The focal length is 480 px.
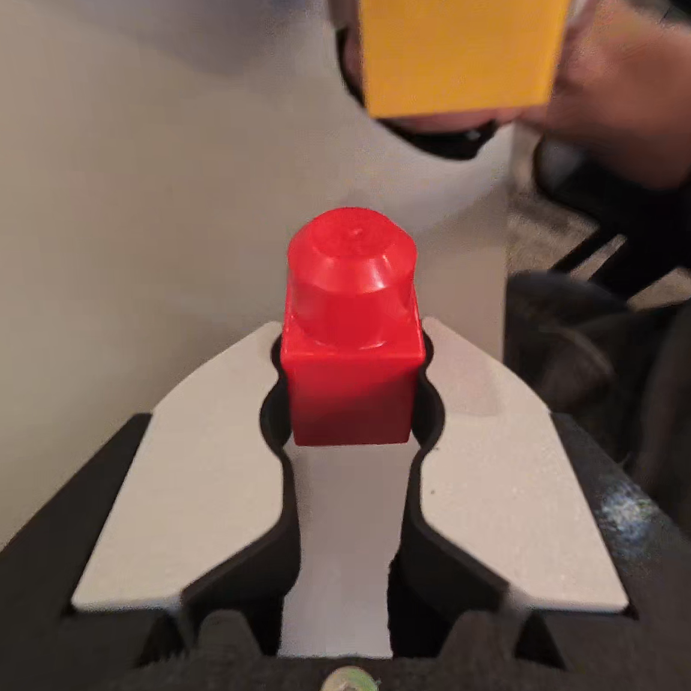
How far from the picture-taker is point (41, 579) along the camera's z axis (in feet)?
0.21

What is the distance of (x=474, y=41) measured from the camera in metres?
0.07

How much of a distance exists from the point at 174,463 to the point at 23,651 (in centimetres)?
3.1

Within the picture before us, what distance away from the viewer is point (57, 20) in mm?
251

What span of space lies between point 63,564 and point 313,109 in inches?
10.87

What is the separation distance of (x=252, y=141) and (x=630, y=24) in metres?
0.24

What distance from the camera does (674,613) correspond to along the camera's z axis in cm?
5.8

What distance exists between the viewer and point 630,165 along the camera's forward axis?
360 millimetres

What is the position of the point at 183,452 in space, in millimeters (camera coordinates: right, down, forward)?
(-28, 19, 84)

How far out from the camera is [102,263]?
0.680ft

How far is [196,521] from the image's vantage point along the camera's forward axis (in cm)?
7.1

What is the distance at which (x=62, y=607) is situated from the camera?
0.06 m

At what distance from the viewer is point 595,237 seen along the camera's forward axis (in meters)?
0.76

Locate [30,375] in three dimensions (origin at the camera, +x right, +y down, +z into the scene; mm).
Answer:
(-115, 12, 180)

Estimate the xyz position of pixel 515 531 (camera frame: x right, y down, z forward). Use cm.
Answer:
(2.5, 2.7, 6.9)
